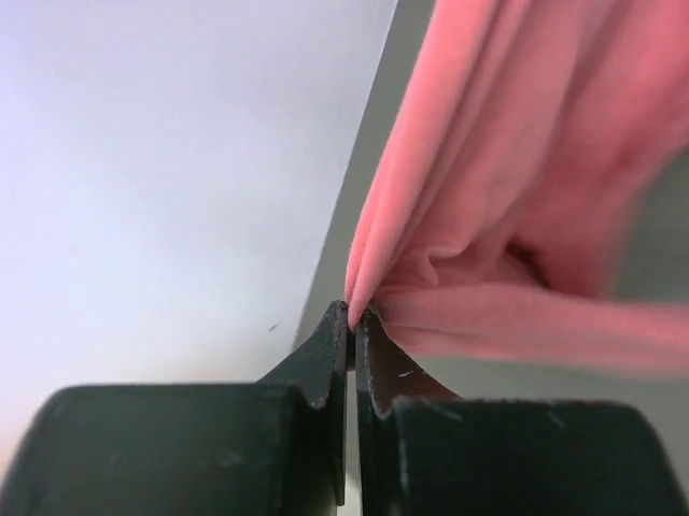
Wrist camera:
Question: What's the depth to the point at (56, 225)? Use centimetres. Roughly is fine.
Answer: 32 cm

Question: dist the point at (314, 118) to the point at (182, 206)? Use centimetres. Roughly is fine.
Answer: 16 cm

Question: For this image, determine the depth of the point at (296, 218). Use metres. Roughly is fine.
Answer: 0.46 m

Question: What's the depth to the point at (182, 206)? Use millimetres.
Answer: 378 mm

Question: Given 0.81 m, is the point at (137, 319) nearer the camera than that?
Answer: Yes

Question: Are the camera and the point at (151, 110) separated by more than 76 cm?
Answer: No

